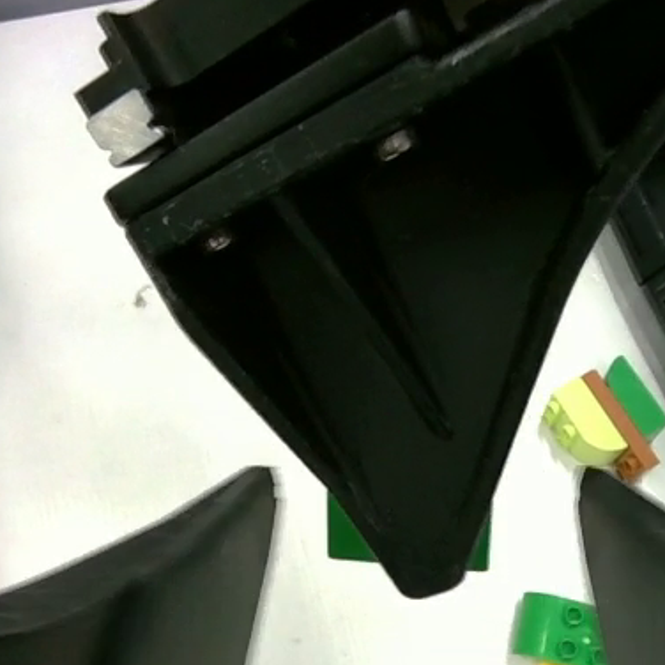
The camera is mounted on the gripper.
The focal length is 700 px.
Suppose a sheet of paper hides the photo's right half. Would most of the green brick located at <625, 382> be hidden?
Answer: yes
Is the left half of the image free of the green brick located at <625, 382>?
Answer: yes
